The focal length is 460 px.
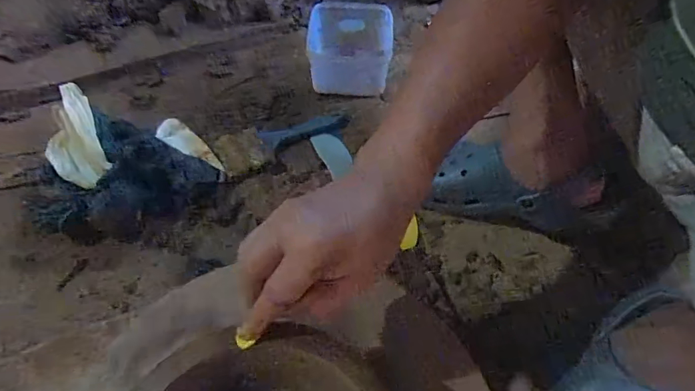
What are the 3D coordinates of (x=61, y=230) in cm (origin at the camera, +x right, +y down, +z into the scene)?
(-36.7, 4.5, 59.3)

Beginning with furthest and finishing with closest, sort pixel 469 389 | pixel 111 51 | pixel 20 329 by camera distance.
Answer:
1. pixel 111 51
2. pixel 20 329
3. pixel 469 389

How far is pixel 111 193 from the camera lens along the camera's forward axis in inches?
23.91

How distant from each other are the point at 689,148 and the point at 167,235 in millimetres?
588

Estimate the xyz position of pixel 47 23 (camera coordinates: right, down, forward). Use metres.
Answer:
(-0.492, -0.281, 0.756)

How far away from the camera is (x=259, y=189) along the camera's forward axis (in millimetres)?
677

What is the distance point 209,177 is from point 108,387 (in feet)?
1.027

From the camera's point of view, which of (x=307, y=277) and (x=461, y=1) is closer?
(x=307, y=277)

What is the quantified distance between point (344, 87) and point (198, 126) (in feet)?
0.860

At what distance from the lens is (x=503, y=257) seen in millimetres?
612

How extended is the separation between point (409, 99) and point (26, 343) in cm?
62.7

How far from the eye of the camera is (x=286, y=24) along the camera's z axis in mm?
842

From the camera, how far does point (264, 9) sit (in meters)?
0.830

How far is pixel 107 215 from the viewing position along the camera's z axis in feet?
1.998

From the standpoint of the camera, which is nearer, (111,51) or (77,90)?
(77,90)

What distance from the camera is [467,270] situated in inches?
23.98

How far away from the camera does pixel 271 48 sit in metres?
0.821

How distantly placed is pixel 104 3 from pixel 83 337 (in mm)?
539

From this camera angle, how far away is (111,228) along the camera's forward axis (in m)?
0.611

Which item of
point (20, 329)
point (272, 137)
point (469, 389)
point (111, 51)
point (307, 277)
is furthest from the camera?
point (111, 51)

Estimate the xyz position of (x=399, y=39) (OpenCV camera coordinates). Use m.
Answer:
(0.091, -0.272, 0.803)

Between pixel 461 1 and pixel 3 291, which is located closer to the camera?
pixel 3 291

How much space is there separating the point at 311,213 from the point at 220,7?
615mm
